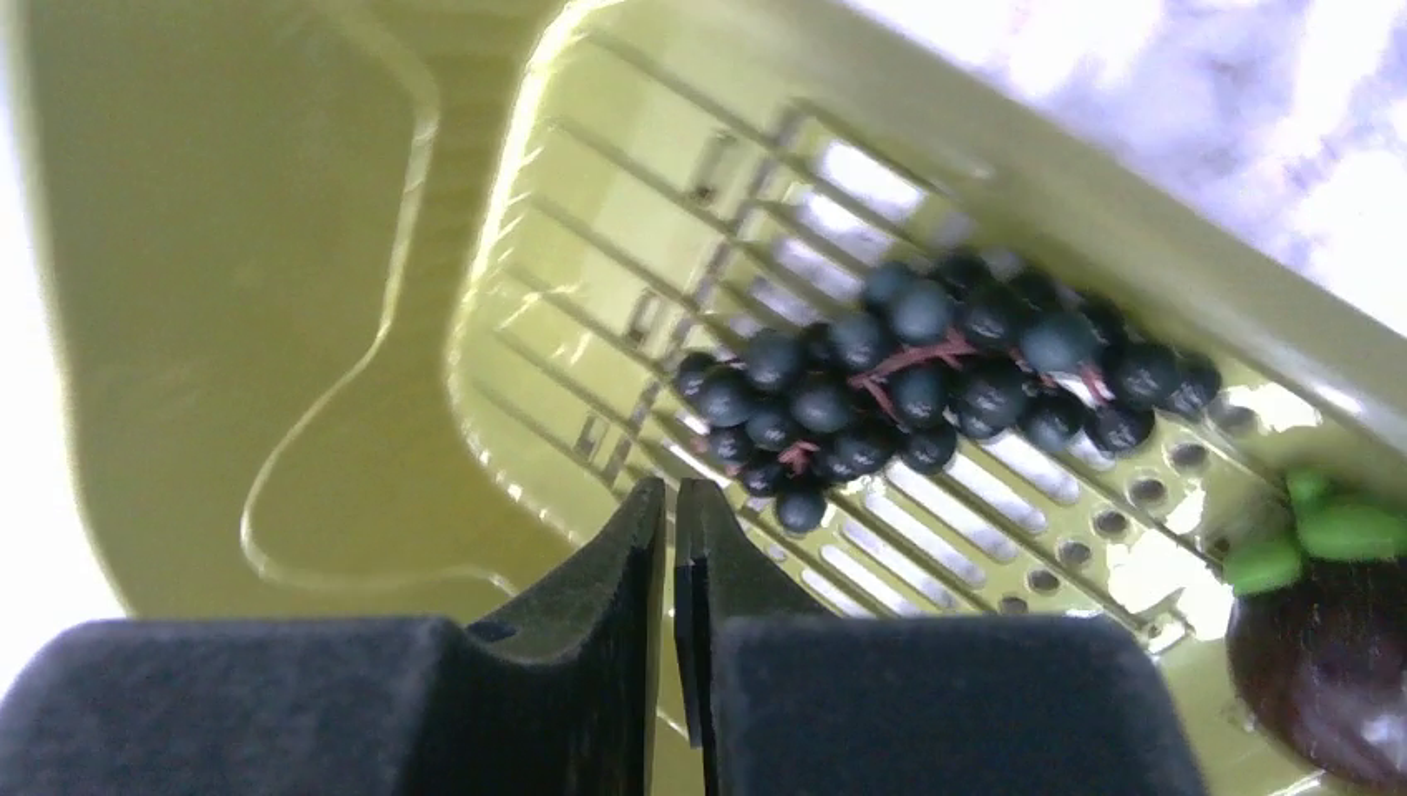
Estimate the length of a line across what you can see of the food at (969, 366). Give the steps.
Physical size ≈ 12.0 cm
Edges: (711, 430), (1128, 328)
Apparent size = √((1128 - 711)² + (430 - 328)²) = 429 px
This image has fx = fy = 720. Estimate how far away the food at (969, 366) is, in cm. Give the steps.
Depth = focal length · physical size / apparent size = 720 · 12.0 / 429 = 20.1 cm
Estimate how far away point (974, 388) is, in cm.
19.2
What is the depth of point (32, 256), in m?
0.16
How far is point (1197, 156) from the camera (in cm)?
18.1
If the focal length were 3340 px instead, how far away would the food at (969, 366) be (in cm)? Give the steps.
Depth = focal length · physical size / apparent size = 3340 · 12.0 / 429 = 93.4 cm
